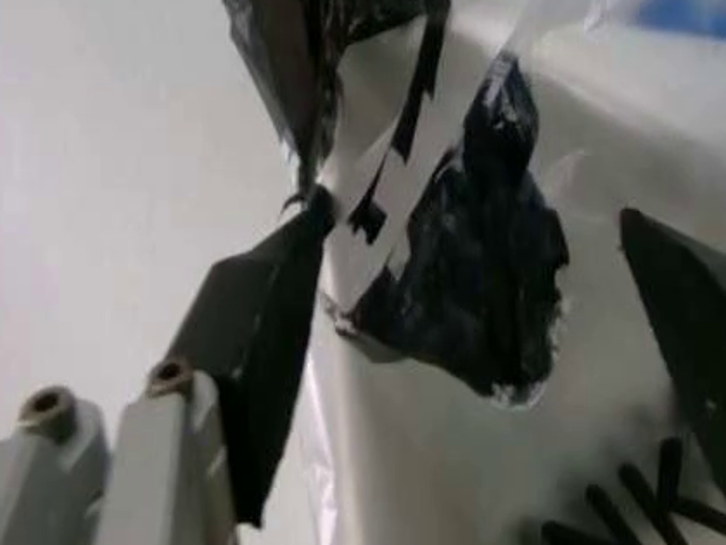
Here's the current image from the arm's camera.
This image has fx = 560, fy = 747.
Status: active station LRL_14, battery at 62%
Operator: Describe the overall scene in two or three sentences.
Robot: A close-up view shows two dark, pointed gripper fingers on either side of a pale, smooth, slightly shiny surface. Between them are ragged patches of crinkled black material, and a plain whitish area fills the left side. Several thin dark rods show in the bottom right corner, and there is a bit of blue at the top right.
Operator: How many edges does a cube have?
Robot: 12 edges
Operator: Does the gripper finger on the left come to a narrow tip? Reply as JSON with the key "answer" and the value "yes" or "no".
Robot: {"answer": "yes"}
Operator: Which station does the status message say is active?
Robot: LRL_14
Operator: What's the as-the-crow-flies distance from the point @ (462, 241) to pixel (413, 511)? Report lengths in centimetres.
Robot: 7.3 centimeters
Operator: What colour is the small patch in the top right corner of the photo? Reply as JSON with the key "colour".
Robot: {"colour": "blue"}
